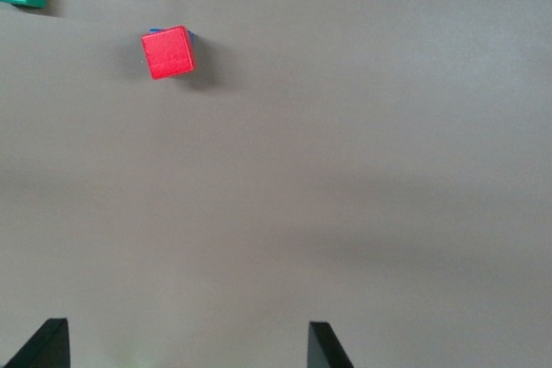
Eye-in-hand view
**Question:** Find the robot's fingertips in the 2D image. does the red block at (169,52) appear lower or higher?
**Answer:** higher

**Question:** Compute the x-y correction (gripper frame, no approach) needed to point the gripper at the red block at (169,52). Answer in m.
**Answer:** left 0.043m; up 0.171m

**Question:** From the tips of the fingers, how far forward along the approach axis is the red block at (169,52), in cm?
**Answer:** around 31.6cm

